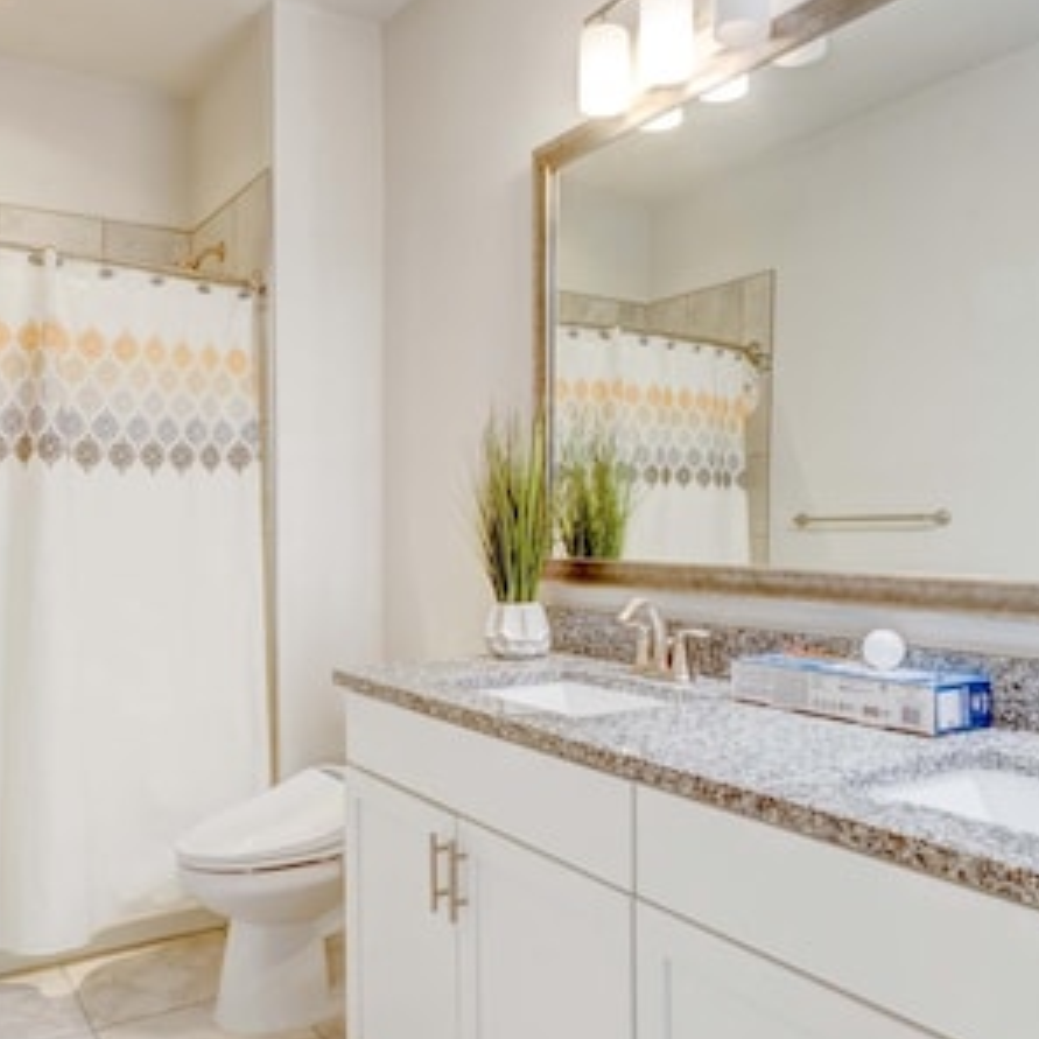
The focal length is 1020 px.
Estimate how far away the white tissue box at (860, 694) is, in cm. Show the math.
Opposite edges: (730, 687), (994, 704)
Real size ≈ 34.9 cm
Size in the image = √((994 − 730)² + (704 − 687)²) = 265 px
Depth = focal length × real size / size in the image = 1020 × 34.9 / 265 = 134.3 cm
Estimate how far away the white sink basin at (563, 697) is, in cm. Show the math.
Opposite edges: (495, 699), (658, 699)
Real size ≈ 29.3 cm
Size in the image = 658 − 495 = 163 px
Depth = focal length × real size / size in the image = 1020 × 29.3 / 163 = 183.3 cm
